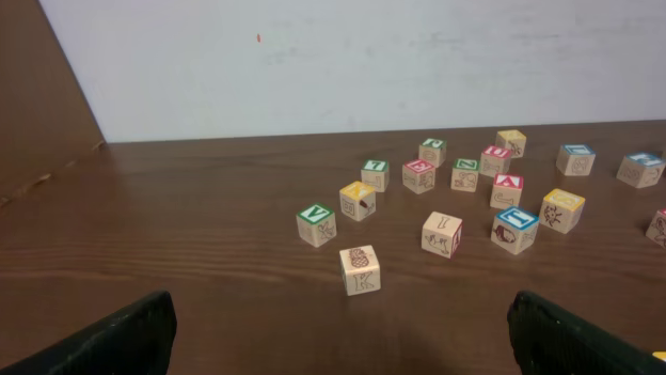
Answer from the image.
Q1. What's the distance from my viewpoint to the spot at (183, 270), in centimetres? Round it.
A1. About 36 cm.

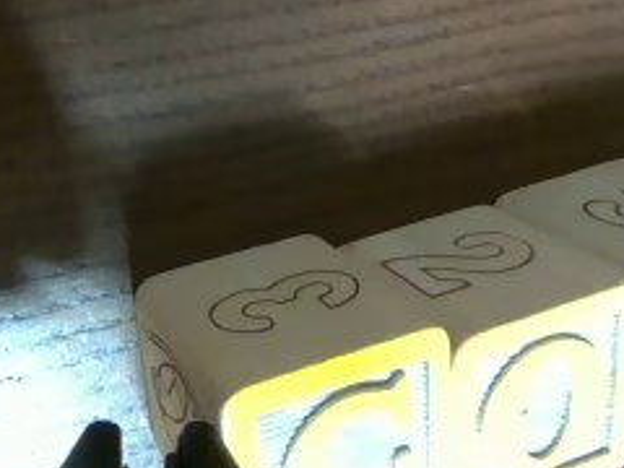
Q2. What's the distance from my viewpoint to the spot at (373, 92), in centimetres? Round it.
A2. About 12 cm.

